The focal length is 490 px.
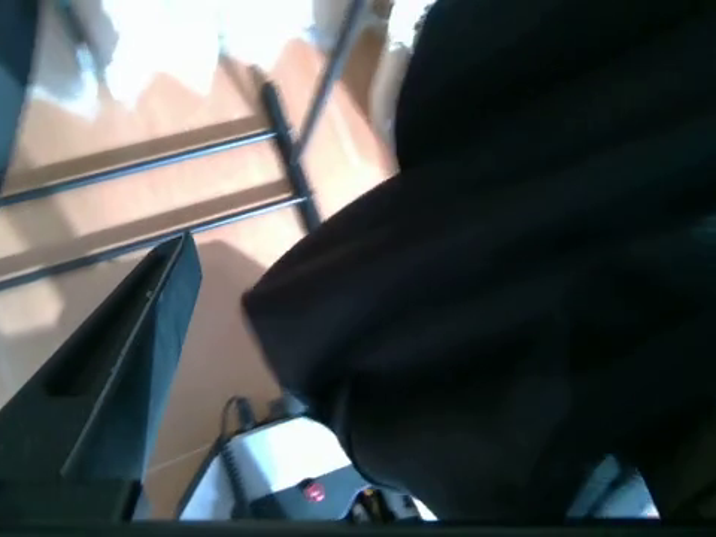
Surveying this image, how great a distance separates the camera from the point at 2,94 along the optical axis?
1.165ft

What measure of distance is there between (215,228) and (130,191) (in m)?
0.19

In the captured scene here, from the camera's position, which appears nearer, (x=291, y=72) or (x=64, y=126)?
(x=64, y=126)

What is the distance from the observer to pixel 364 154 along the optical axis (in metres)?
1.18

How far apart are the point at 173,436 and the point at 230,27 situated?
2.837 feet

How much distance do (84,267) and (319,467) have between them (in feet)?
2.02

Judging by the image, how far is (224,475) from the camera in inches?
29.61

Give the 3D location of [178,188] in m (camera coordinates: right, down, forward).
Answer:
(-0.392, -0.174, 1.043)

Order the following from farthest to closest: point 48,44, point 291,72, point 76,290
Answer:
point 291,72, point 76,290, point 48,44

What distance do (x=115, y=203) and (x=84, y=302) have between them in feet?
0.70

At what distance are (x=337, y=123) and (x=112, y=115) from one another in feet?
1.65

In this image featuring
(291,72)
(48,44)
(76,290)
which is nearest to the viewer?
(48,44)

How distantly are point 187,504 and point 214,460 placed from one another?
78 millimetres

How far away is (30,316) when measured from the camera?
3.047ft

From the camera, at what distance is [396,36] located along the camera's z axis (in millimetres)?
933

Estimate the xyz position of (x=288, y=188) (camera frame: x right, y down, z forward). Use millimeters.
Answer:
(-160, -184, 1112)

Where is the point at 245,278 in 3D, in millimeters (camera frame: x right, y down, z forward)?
(-247, 21, 1057)

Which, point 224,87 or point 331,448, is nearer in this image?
point 331,448

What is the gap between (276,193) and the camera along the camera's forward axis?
3.617ft

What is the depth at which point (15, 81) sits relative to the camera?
0.37 metres

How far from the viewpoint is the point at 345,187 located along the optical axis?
1154mm

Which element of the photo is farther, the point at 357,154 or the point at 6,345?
the point at 357,154

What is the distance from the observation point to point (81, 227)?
97.6cm
